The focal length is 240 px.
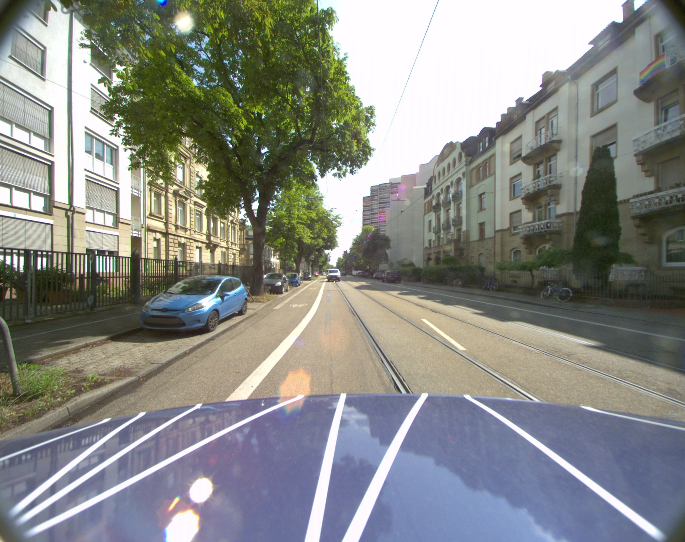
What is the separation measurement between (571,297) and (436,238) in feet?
96.6

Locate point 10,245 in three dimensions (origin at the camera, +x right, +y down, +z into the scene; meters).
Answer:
(-14.62, -1.24, 10.55)

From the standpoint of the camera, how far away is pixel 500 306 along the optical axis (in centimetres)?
1149

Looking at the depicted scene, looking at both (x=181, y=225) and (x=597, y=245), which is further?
(x=181, y=225)

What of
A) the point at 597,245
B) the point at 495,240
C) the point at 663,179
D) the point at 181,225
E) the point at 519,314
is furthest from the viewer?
the point at 495,240

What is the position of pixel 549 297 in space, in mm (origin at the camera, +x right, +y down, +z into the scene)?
(10820, 1257, 12691)

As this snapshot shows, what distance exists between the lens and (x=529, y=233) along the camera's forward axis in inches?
789

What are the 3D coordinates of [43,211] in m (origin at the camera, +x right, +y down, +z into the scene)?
(-14.86, -3.09, 11.89)

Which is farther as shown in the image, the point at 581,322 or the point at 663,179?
the point at 663,179

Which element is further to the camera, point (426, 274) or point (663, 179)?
point (426, 274)

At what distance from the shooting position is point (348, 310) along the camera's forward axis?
1026 centimetres

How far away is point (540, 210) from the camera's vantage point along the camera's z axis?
808 inches

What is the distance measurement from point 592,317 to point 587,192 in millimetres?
6779

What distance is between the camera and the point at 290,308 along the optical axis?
11.3 m

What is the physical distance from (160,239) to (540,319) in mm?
25238

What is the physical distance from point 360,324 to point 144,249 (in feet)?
62.5

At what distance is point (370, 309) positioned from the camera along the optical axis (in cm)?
1038

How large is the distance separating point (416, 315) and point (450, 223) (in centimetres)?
3010

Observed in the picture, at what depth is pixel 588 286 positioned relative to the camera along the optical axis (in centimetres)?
1181

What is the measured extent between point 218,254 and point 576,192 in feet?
116

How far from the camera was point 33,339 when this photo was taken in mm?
5493

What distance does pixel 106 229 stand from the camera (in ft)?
49.5

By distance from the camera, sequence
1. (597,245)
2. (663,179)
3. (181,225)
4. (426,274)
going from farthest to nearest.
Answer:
(426,274)
(181,225)
(663,179)
(597,245)
